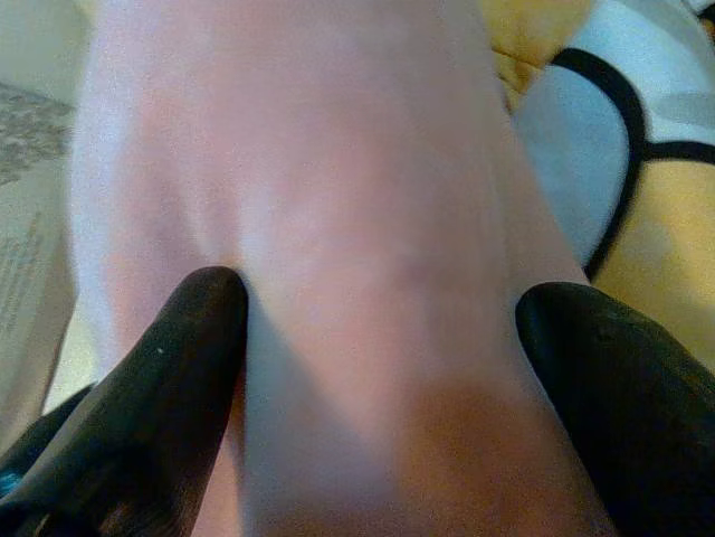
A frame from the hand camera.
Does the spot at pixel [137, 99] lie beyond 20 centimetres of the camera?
no
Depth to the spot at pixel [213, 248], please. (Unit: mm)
97 millimetres
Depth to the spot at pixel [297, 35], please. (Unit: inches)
3.8 inches
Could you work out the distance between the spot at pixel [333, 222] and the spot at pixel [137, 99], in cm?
6.4 centimetres
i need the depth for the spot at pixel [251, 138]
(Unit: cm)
9.4 centimetres
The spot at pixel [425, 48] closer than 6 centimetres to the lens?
no
